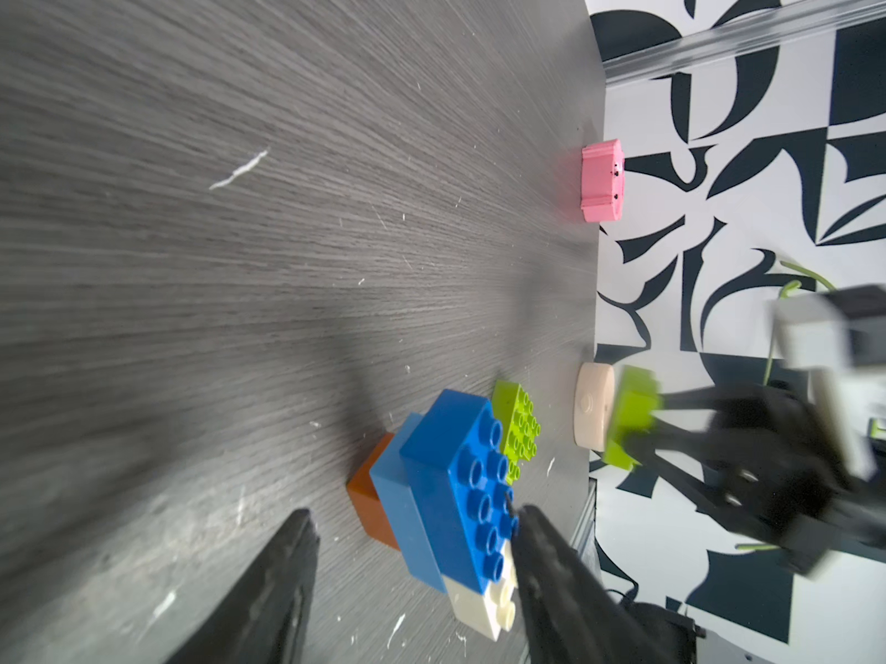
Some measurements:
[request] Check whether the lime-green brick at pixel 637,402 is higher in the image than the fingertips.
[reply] Yes.
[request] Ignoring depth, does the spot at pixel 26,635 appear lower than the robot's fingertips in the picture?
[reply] Yes.
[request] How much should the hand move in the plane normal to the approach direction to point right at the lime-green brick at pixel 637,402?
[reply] Shift 151 mm to the right and 69 mm down.
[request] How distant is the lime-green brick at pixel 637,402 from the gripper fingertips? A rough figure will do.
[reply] 213 mm from the fingertips.
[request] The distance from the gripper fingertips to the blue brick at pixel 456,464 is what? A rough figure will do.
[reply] Looks like 28 mm.
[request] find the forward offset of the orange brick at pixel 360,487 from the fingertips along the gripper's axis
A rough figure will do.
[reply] 46 mm in the pointing direction.
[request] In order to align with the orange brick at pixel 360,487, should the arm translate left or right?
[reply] The answer is left.
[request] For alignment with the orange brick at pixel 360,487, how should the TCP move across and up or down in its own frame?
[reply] The sideways and vertical offset from the gripper's axis to the orange brick at pixel 360,487 is 20 mm to the left and 40 mm down.
